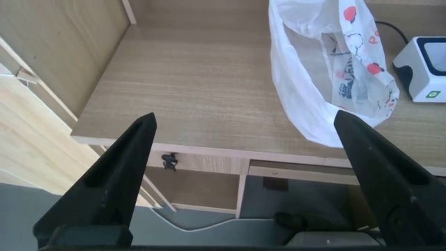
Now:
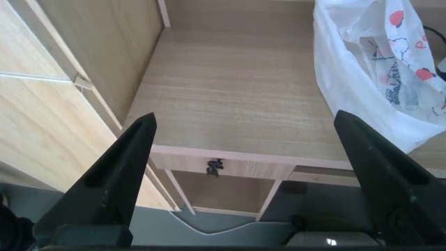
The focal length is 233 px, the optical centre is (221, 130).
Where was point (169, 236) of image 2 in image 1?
[149, 232]
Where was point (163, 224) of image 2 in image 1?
[144, 220]
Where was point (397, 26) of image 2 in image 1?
[351, 22]
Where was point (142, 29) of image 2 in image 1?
[102, 26]
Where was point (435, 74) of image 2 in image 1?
[383, 69]
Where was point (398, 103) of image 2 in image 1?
[350, 97]
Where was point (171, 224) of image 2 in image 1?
[153, 221]
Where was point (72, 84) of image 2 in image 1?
[15, 77]
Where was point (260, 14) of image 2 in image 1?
[227, 11]
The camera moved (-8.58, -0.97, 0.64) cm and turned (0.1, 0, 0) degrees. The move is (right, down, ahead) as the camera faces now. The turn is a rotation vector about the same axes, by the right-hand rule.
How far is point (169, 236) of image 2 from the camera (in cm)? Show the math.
In image 1: (149, 232)
Lens distortion: small
Without the rotation = (149, 232) rotated by (-0.1, 0, 0) degrees = (149, 232)
Parallax in x = 149 − 169 = -20 px
Pixels from centre = 149 − 221 = -72 px
Depth = (focal length × move right − pixels from centre × move ahead) ÷ parallax = (233 × (-8.58) − (-72) × 0.64) ÷ (-20) = (-1999.14 − (-46.08)) ÷ (-20) = -1953.06 ÷ (-20) = 97.7 cm
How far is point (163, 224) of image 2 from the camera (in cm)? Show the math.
In image 1: (144, 220)
Lens distortion: small
Without the rotation = (144, 220) rotated by (-0.1, 0, 0) degrees = (144, 220)
Parallax in x = 144 − 163 = -19 px
Pixels from centre = 144 − 221 = -77 px
Depth = (focal length × move right − pixels from centre × move ahead) ÷ parallax = (233 × (-8.58) − (-77) × 0.64) ÷ (-19) = (-1999.14 − (-49.28)) ÷ (-19) = -1949.86 ÷ (-19) = 102.6 cm
